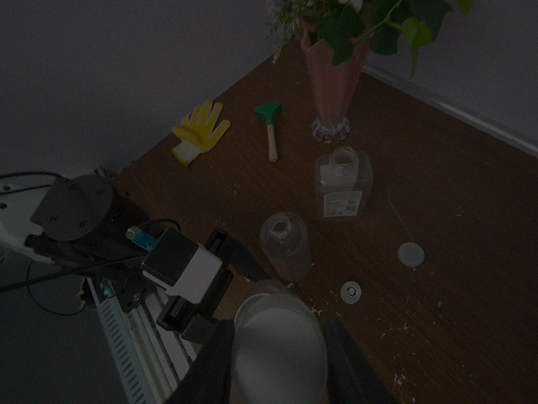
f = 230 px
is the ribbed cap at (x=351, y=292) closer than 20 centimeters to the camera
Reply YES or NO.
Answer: NO
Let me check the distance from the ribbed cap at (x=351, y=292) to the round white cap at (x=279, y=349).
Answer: around 34.7 centimeters
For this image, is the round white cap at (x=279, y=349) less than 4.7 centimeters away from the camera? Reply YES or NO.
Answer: NO
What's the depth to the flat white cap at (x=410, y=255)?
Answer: around 40.2 centimeters
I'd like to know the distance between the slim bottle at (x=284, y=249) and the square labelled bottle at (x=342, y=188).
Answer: around 13.4 centimeters
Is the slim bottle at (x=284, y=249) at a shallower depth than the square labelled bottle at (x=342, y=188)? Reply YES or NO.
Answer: YES
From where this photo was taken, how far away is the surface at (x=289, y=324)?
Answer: around 8.0 centimeters
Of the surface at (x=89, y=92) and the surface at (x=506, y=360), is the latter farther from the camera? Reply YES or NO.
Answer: NO
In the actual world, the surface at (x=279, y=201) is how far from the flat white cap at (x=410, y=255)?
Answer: around 26.2 centimeters
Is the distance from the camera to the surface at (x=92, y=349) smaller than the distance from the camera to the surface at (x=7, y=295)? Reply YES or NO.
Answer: YES
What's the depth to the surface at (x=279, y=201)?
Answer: around 49.9 centimeters
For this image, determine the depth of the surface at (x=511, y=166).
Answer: around 45.1 centimeters
